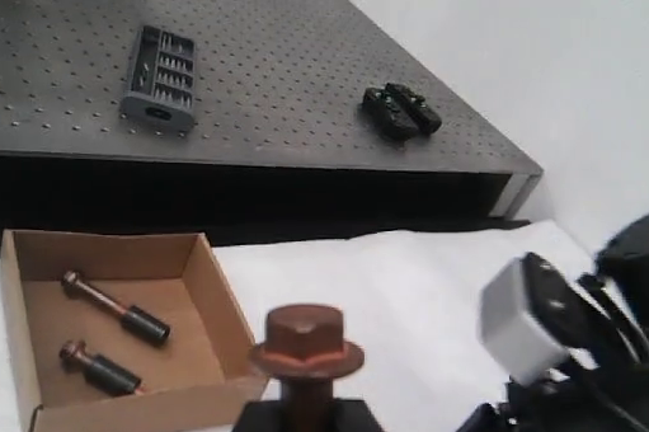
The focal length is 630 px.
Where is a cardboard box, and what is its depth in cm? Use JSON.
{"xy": [187, 365], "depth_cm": 45.0}
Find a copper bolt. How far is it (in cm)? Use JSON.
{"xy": [305, 352], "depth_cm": 10.3}
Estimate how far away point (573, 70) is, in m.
0.879
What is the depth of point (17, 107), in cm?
50.3
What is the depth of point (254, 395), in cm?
42.4
